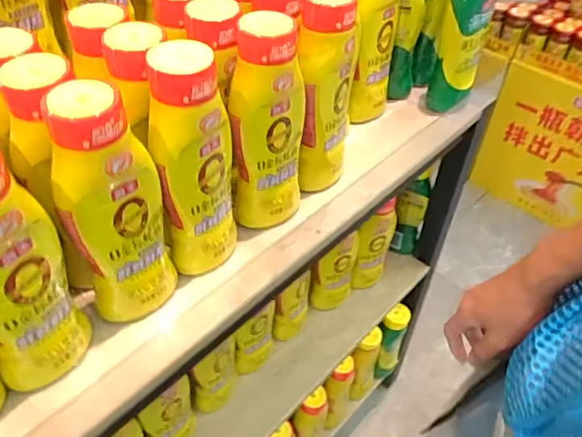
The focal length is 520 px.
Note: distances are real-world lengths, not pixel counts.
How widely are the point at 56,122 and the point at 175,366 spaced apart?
23.5cm

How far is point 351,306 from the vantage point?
0.927m

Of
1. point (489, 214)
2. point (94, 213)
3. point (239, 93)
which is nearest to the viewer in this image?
point (94, 213)

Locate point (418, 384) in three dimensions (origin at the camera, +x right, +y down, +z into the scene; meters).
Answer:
(0.333, 0.432, 1.342)

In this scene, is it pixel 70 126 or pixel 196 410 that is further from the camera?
pixel 196 410

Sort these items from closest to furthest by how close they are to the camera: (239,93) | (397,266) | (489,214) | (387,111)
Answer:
1. (239,93)
2. (387,111)
3. (397,266)
4. (489,214)

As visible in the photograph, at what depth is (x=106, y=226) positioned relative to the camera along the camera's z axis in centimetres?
40.1

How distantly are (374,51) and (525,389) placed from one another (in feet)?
1.446

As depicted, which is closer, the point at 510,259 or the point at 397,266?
the point at 397,266

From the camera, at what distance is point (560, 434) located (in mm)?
331

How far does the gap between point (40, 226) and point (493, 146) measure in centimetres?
167.6

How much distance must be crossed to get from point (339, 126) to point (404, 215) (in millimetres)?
424

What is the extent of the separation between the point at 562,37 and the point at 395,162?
1.112m

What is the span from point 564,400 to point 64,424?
36.9 centimetres

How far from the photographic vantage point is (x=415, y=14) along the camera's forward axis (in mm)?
673

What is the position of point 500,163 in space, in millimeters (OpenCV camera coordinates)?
(723, -191, 1780)

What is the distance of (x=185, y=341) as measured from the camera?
1.509ft

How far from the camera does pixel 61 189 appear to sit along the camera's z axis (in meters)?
0.368

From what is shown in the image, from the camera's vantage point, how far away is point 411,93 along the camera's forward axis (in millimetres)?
769

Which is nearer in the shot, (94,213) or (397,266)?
(94,213)

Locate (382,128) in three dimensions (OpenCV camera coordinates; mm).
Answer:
(128, -126, 723)

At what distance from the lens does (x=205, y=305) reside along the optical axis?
47.1 cm

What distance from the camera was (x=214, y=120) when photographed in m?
0.419
